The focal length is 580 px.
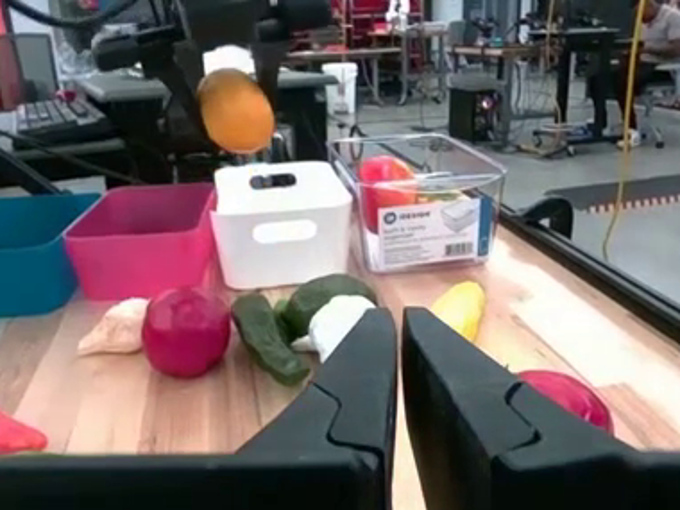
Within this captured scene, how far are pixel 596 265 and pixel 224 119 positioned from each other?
36.7 cm

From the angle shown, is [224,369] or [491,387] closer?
[491,387]

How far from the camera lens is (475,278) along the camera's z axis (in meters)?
0.56

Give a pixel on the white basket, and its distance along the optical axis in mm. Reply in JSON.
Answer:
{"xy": [283, 224], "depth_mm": 552}

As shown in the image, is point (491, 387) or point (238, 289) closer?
point (491, 387)

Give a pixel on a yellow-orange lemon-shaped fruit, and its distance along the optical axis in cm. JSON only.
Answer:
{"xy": [235, 108], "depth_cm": 45.7}

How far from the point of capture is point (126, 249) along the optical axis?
0.54 meters

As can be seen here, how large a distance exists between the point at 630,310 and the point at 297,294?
0.920 feet

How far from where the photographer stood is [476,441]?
0.06 m

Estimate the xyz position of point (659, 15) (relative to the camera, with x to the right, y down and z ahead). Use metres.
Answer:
(2.530, -1.901, 4.525)

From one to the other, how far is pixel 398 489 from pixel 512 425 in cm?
27.3

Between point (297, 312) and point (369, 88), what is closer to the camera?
point (297, 312)

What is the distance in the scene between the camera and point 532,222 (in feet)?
2.24

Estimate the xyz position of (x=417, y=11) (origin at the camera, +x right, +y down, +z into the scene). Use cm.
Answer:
(65.2, -204.5, 482.7)

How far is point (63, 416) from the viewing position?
38.2cm

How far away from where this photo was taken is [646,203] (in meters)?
3.47

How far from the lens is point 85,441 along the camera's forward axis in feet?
1.18

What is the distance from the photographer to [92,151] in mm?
1009

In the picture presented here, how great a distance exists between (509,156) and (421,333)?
4723mm

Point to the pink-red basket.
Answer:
(142,237)
